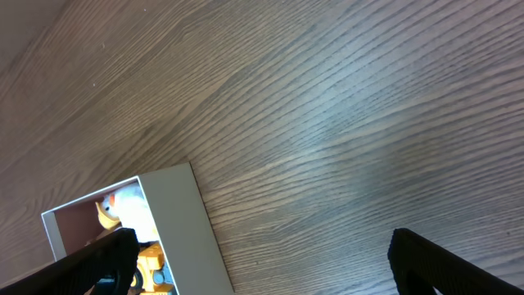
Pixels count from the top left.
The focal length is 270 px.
side shift to align with the white plush bird: Left: 171mm.
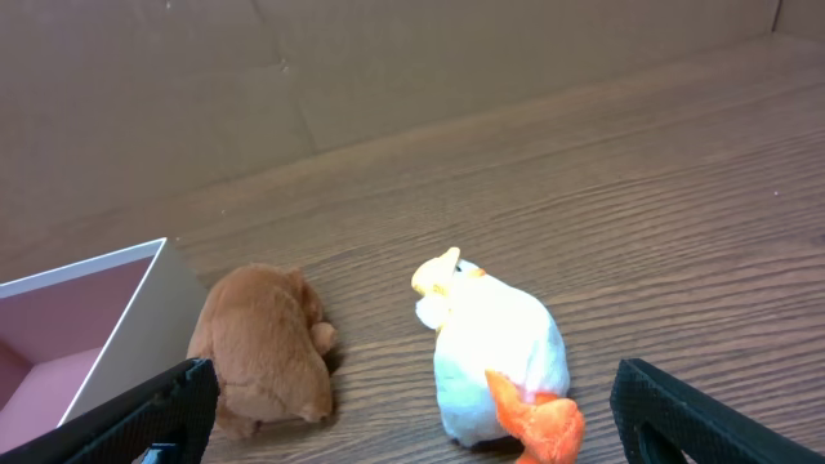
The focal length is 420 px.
side shift to align with the brown toy: Left: 86mm.
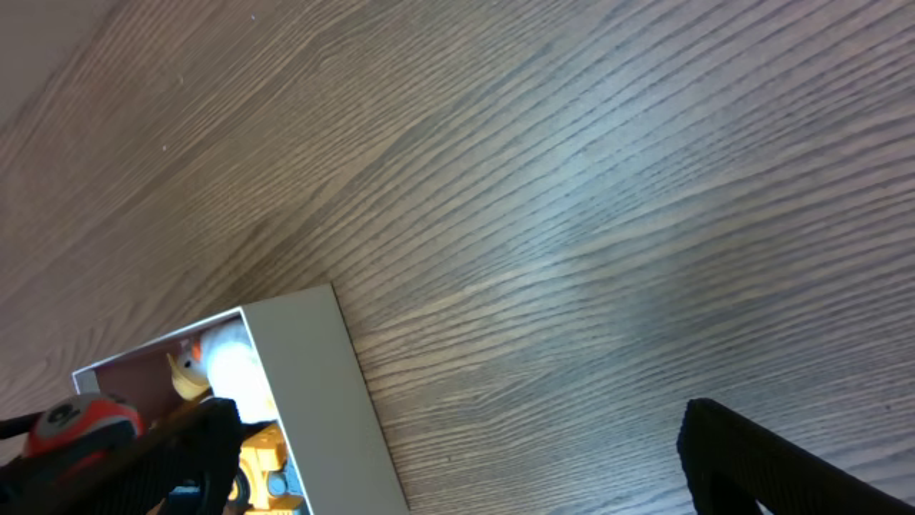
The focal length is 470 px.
side shift to align with the white plush bird: Left: 171mm.
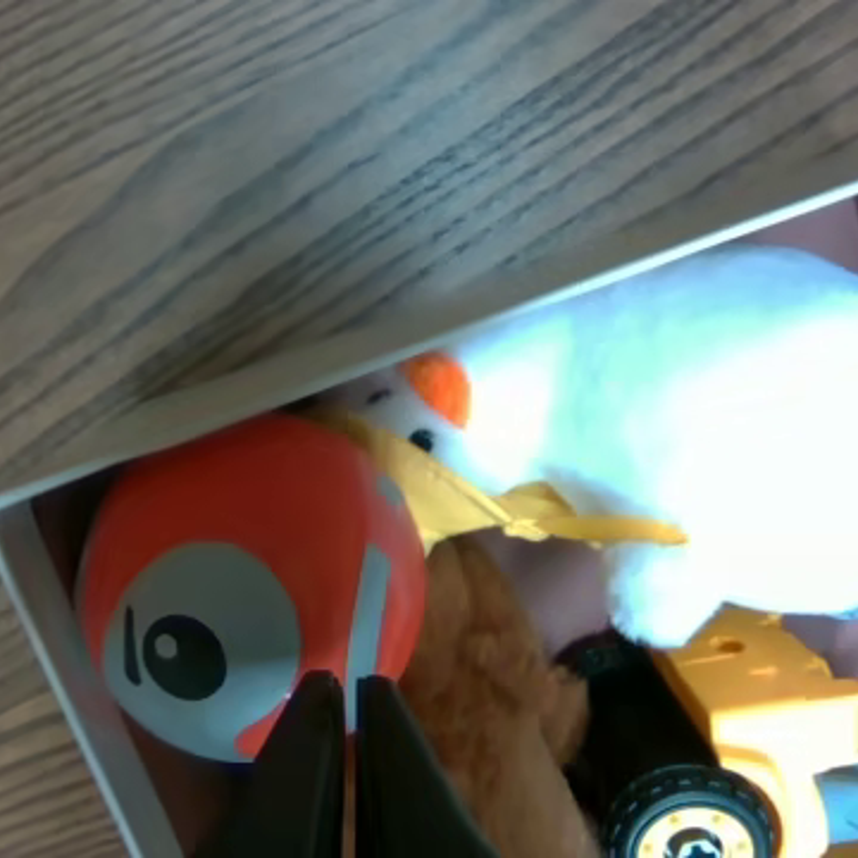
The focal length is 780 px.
side shift to align with the white duck plush: Right: 66mm.
